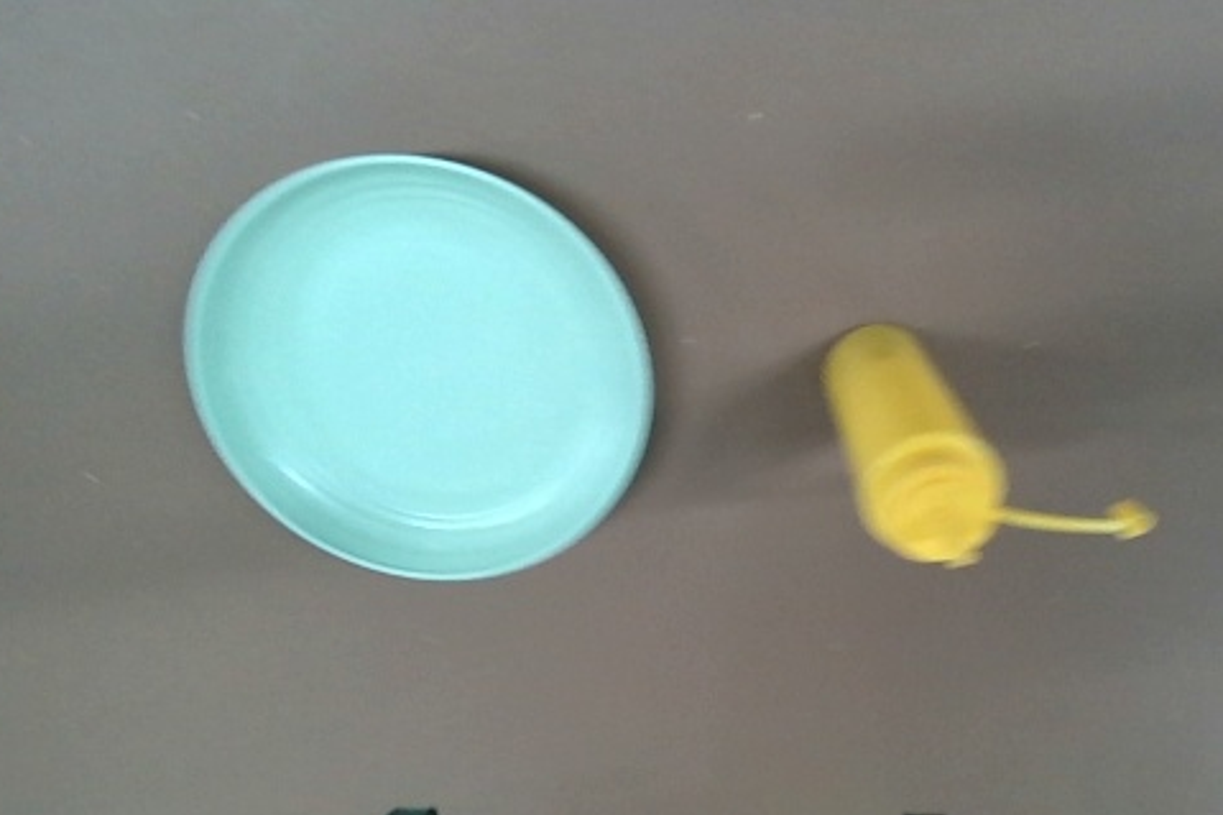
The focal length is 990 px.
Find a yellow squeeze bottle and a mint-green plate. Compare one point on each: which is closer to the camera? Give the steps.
Yellow squeeze bottle: pixel (928, 476), depth: about 33.5 cm
Mint-green plate: pixel (422, 371), depth: about 45.5 cm
Depths: 33.5 < 45.5
Closer to the camera: yellow squeeze bottle
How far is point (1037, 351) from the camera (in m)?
0.469
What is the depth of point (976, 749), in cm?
58.2
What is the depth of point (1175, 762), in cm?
59.5
